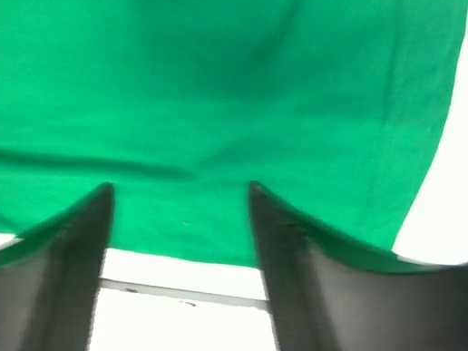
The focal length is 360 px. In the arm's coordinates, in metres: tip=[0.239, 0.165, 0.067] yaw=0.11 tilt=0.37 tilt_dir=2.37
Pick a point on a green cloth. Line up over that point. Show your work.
Green cloth: at (179, 60)
Going straight down, the gripper lands at: (208, 112)
Gap right in the image: about -0.016 m
Gap up in the image: about 0.029 m
Image right, in the arm's axes = (cos(yaw), sin(yaw)) = (cos(0.11), sin(0.11)) = (0.994, 0.110)
Image up, in the arm's axes = (-sin(yaw), cos(yaw)) = (-0.110, 0.994)
Move = gap right * image right + gap up * image up = -0.016 * (0.994, 0.110) + 0.029 * (-0.110, 0.994) = (-0.019, 0.027) m
Target = tip + move = (0.239, 0.165) + (-0.019, 0.027) = (0.220, 0.192) m
Length of the move = sqrt((-0.019)^2 + 0.027^2) = 0.033 m
Lined up to begin with (within 0.02 m)? 0.033 >= 0.02, so no
